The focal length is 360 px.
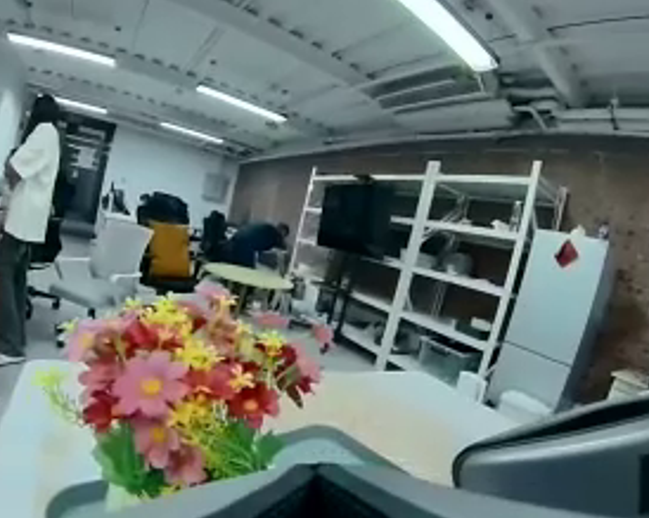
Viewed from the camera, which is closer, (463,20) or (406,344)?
(463,20)

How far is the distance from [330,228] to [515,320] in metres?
2.25

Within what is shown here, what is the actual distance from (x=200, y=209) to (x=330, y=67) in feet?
10.64

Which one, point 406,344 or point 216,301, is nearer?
point 216,301

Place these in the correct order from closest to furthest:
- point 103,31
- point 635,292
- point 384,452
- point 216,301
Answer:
1. point 216,301
2. point 384,452
3. point 635,292
4. point 103,31

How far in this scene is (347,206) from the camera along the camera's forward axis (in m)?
3.91

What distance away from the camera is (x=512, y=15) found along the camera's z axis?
1914 millimetres

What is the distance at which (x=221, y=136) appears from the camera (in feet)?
17.99

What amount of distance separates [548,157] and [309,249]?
299.3cm

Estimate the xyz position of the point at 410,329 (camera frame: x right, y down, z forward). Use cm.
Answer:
(87.3, 70.6, 350.7)

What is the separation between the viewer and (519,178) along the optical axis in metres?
2.52

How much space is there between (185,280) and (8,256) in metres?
1.51

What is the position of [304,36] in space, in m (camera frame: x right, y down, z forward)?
(-0.178, -2.166, 3.227)

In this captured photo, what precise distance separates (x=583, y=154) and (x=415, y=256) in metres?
1.76

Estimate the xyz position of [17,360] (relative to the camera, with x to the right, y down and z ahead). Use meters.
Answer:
(-1.780, 0.558, 1.628)

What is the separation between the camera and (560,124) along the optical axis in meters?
2.70

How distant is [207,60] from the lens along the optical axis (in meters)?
4.09

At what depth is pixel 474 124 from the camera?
3441mm

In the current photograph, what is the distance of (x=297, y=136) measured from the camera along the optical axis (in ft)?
18.60

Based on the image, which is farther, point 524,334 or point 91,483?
point 524,334

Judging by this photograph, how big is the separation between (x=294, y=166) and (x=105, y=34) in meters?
3.26

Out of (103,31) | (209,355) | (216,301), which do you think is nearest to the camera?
(209,355)

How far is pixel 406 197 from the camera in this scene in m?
3.85
